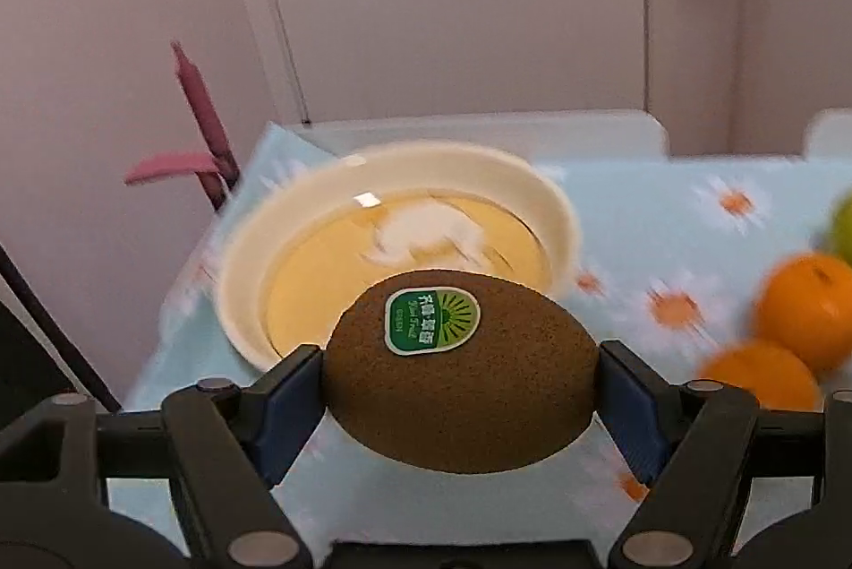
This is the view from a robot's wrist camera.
In the camera's image, would moving the kiwi straight to the left head it toward the orange at pixel (815,310)?
No

Which direction, right or left, would you tug the orange at pixel (815,310) to get it nearer the middle of the image?
Left

To touch the kiwi, would the camera have to travel farther than the orange at pixel (815,310) is from it?
No

